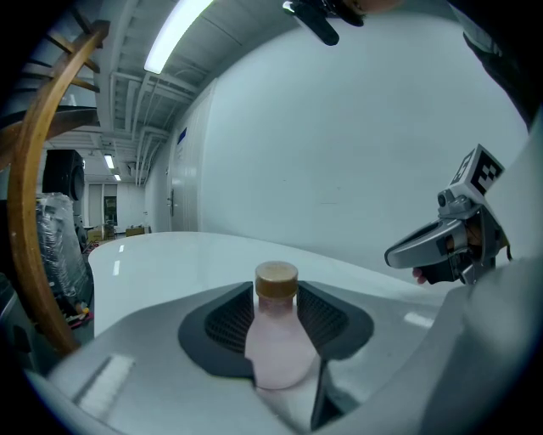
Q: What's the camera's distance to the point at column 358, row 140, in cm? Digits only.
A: 31.7
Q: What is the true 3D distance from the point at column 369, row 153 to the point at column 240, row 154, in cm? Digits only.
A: 54.9
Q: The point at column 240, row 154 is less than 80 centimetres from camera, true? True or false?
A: true
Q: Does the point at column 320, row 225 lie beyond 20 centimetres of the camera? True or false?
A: true
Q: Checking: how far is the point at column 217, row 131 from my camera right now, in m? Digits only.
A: 0.705
